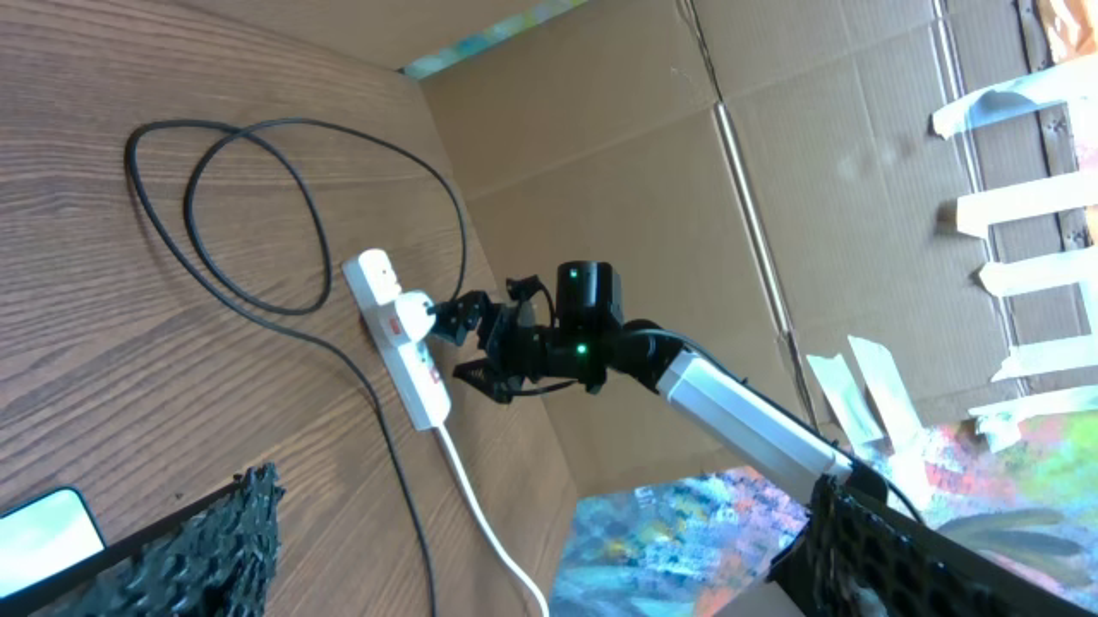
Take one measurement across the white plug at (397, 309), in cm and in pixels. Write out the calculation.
True size ≈ 20.2 cm
Edges: (370, 251), (446, 415)
Size in the image = √((446 - 370)² + (415 - 251)²) = 181 px
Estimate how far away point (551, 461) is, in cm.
96.4
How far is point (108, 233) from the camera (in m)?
0.360
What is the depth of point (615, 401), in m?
0.990
